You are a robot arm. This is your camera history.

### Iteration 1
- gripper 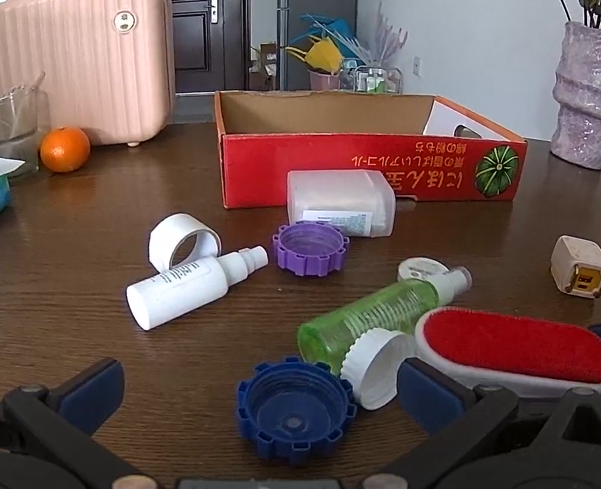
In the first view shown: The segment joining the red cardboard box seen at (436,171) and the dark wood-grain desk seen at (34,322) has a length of 37.1 cm.

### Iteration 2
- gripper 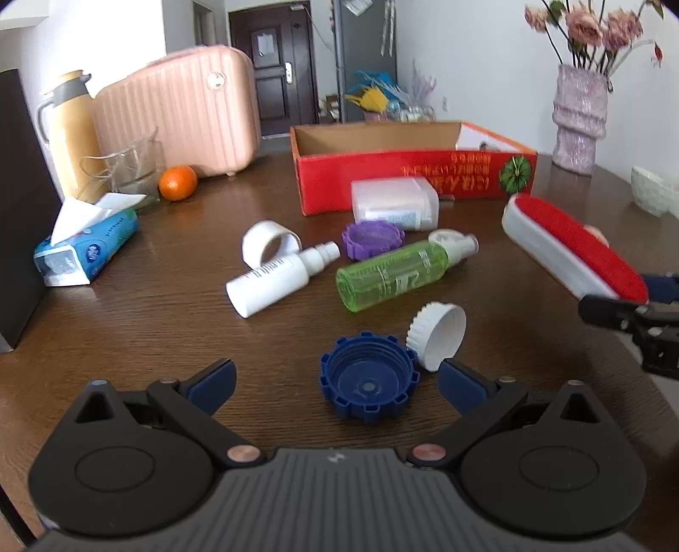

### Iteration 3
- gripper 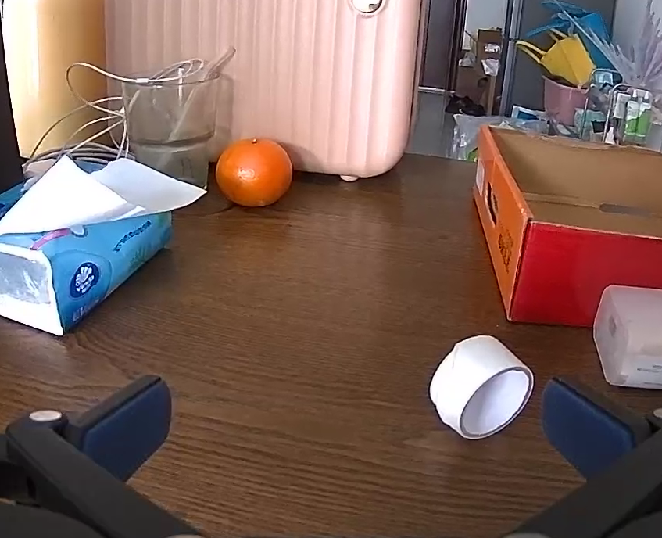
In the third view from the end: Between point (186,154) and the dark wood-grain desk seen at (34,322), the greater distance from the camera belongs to point (186,154).
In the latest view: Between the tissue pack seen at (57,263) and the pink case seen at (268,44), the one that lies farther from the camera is the pink case.

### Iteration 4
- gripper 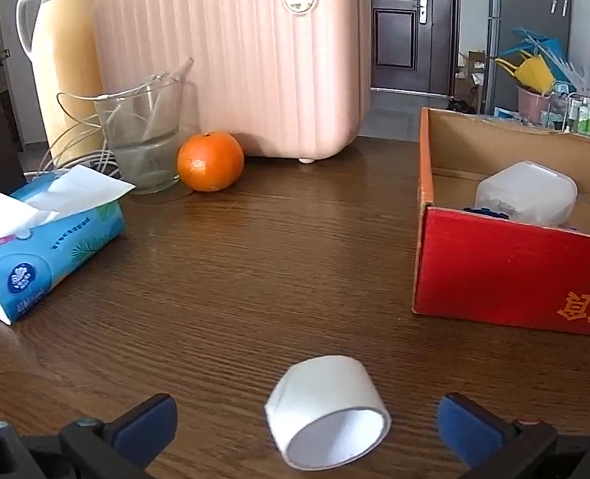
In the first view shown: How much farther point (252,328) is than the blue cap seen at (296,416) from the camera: 6.3 cm.
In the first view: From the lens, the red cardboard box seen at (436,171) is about 40.6 cm away.
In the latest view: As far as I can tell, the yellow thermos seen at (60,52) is 44.3 cm from the camera.
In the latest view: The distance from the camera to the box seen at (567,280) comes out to 18.6 cm.
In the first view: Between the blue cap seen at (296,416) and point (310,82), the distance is 292.7 cm.
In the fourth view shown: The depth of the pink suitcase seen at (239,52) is 37.9 cm.
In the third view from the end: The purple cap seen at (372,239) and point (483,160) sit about 19.8 cm from each other.
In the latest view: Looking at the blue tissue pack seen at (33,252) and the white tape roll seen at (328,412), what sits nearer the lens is the white tape roll.
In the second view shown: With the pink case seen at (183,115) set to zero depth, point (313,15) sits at 278.4 cm.
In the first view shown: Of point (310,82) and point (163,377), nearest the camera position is point (163,377).
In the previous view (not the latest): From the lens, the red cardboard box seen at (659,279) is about 32.3 cm away.
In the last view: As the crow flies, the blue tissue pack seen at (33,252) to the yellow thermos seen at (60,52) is 34.3 cm.
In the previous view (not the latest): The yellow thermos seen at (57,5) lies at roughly 50.7 cm from the camera.
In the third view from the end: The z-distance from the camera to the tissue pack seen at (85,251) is 27.2 cm.
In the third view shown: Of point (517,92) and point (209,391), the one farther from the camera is point (517,92).
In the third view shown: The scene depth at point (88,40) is 53.5 cm.
